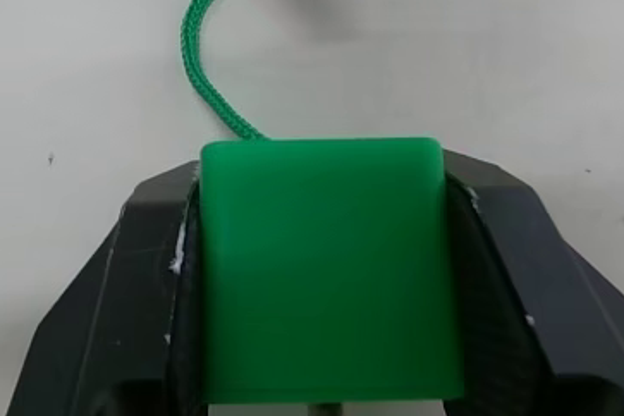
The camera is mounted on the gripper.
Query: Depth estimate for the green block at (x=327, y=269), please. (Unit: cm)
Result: ~7.7 cm
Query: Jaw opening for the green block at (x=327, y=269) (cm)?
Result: ~2.8 cm
